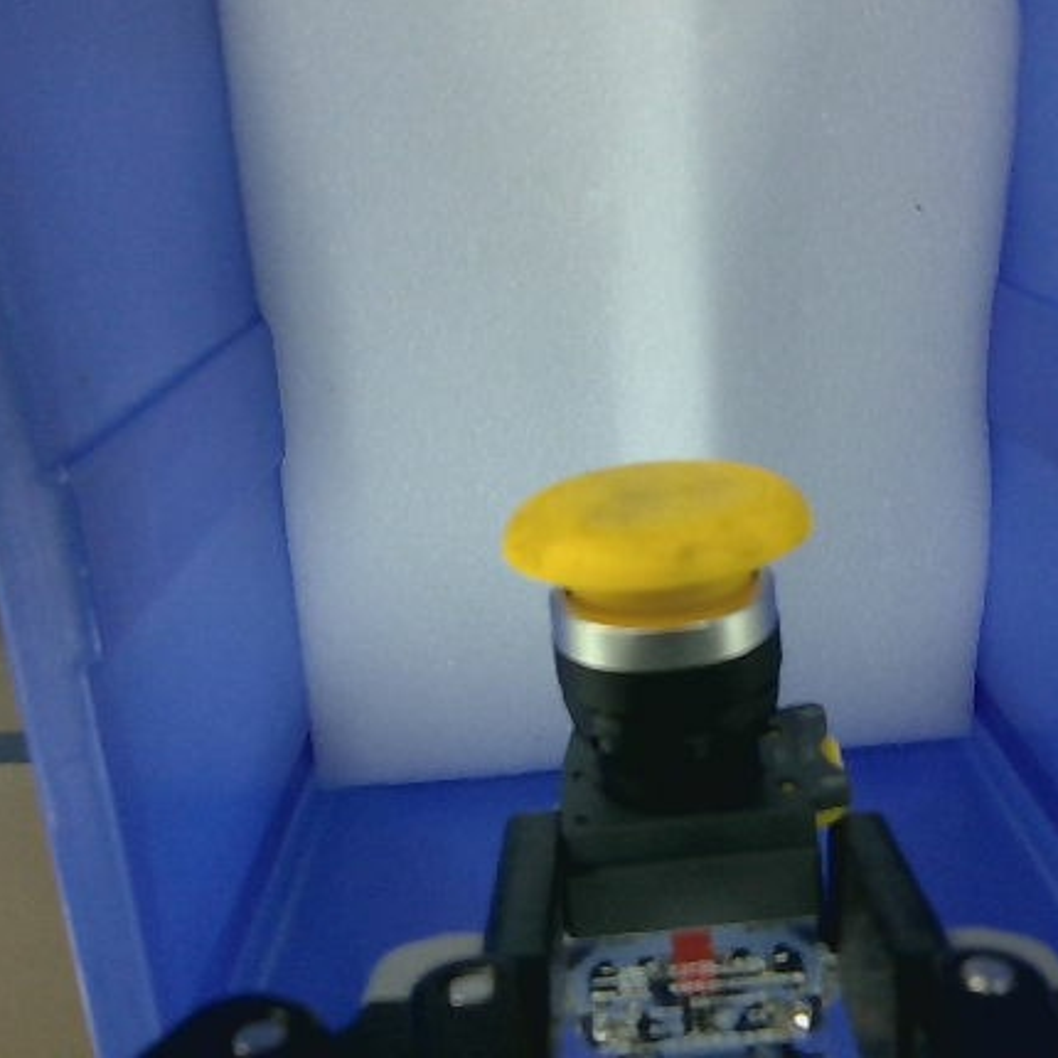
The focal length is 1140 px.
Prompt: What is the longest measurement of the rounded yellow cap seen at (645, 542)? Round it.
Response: Maybe 4 cm.

